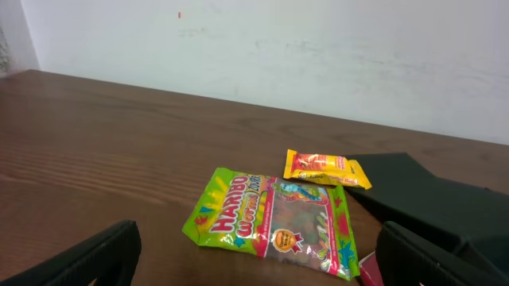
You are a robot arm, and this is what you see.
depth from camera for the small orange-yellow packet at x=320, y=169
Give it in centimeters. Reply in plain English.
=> The small orange-yellow packet at x=320, y=169 sits 37.6 centimeters from the camera.
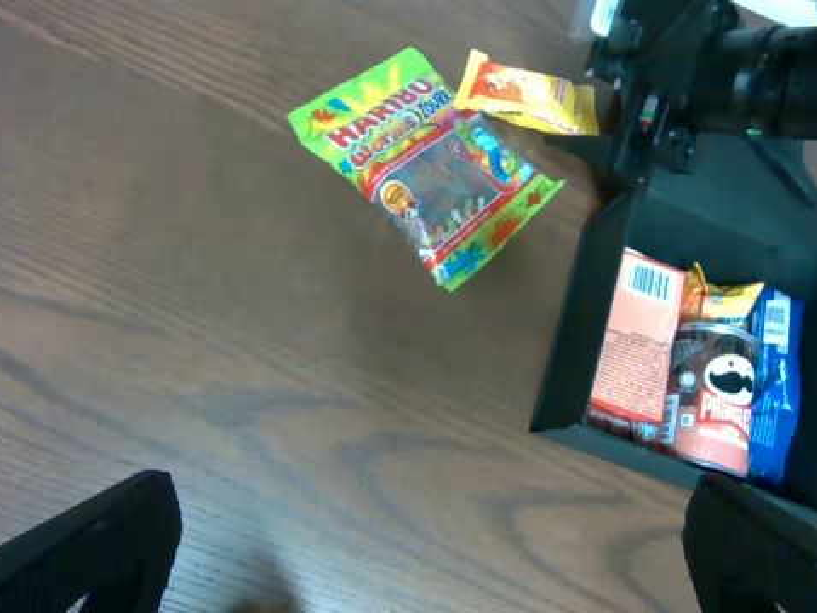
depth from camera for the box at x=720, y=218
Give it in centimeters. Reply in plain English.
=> The box at x=720, y=218 sits 41.5 centimeters from the camera.
